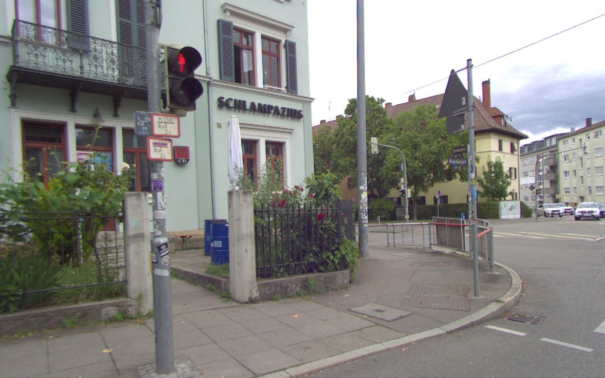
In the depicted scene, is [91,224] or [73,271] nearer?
[91,224]

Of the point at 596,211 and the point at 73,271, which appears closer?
the point at 73,271

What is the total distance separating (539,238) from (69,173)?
17609 mm

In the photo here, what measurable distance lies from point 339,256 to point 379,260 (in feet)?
13.5

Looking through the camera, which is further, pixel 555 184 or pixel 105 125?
pixel 555 184

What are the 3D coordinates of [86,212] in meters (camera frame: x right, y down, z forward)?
(-2.78, 0.30, 5.05)

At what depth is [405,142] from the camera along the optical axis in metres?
37.3

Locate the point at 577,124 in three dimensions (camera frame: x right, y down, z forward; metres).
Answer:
(53.41, -12.00, 76.14)

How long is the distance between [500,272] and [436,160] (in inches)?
1204

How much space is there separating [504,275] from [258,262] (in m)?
5.05

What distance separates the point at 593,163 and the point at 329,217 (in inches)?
2871

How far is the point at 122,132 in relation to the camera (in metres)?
10.6

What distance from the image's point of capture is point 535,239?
16192mm

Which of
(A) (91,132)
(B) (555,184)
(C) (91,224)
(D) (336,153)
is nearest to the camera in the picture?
(C) (91,224)

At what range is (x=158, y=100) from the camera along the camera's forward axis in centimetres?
358

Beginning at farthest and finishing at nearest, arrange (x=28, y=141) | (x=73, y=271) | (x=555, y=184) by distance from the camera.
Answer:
(x=555, y=184) > (x=28, y=141) > (x=73, y=271)

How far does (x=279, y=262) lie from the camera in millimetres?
6618

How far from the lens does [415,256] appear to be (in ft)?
38.2

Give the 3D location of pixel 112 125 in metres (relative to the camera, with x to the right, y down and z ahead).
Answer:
(-4.84, -1.57, 10.08)

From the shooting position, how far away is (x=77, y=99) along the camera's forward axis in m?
9.54

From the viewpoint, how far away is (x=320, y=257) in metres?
7.05

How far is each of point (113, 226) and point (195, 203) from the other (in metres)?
2.29

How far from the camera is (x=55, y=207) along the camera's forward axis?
4646 millimetres
